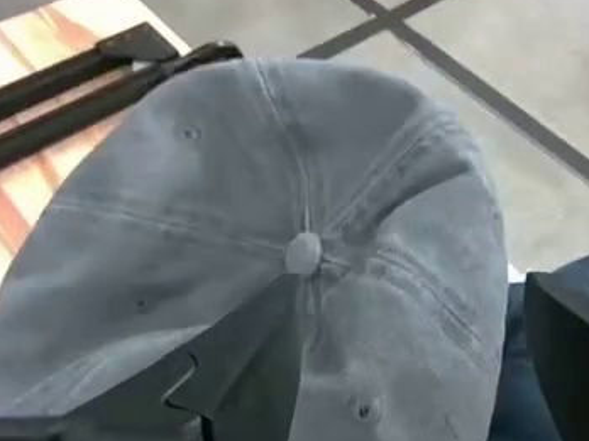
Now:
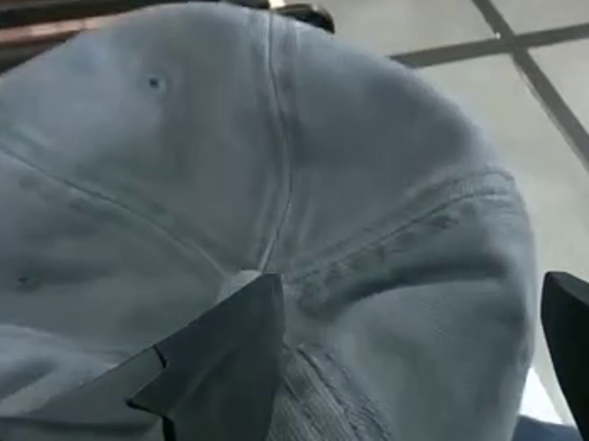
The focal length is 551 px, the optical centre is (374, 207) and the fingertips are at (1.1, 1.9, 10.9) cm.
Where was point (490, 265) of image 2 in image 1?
[460, 166]
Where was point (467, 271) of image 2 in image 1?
[448, 174]
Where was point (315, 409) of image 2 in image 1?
[396, 278]
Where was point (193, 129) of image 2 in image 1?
[224, 156]
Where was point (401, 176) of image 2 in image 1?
[382, 133]
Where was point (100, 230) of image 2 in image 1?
[184, 249]
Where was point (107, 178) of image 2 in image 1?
[179, 209]
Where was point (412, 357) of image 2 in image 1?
[437, 233]
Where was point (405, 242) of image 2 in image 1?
[401, 171]
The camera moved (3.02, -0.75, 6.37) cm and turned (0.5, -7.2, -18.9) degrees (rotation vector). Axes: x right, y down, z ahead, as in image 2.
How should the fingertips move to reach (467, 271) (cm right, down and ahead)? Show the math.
Match in image 1: (448, 174)
Lens distortion: small
Without the rotation = (448, 174) rotated by (-0.5, 7.2, 18.9) degrees = (525, 216)
Disparity in x = 525 - 467 = 58 px
Pixels from centre = 525 - 374 = 151 px
Depth = (focal length * move right - pixels from centre * move ahead) / disparity = (551 * 3.02 - 151 * 6.37) / 58 = (1664.02 - 961.87) / 58 = 702.15 / 58 = 12.1 cm
Right of the camera = (x - centre x) * depth / focal length = (467 - 374) * 12.1 / 551 = 2.0 cm
Down from the camera = (y - centre y) * depth / focal length = (271 - 207) * 12.1 / 551 = 1.4 cm
From the fingertips = (right, down, depth) - fingertips = (2.0, 1.4, 12.1) - (1.1, 1.9, 10.9) = (0.9, -0.5, 1.2) cm
Between the fingers? maybe
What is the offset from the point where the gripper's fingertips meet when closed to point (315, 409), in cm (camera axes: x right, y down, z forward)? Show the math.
Match in image 1: (396, 278)
Lens distortion: small
Without the rotation = (396, 278) rotated by (-0.5, 7.2, 18.9) degrees = (439, 298)
Disparity in x = 439 - 315 = 124 px
Pixels from centre = 439 - 374 = 65 px
Depth = (focal length * move right - pixels from centre * move ahead) / disparity = (551 * 3.02 - 65 * 6.37) / 124 = (1664.02 - 414.05) / 124 = 1249.97 / 124 = 10.1 cm
Right of the camera = (x - centre x) * depth / focal length = (315 - 374) * 10.1 / 551 = -1.1 cm
Down from the camera = (y - centre y) * depth / focal length = (409 - 207) * 10.1 / 551 = 3.7 cm
From the fingertips = (right, down, depth) - fingertips = (-1.1, 3.7, 10.1) - (1.1, 1.9, 10.9) = (-2.2, 1.8, -0.8) cm
Between the fingers? maybe
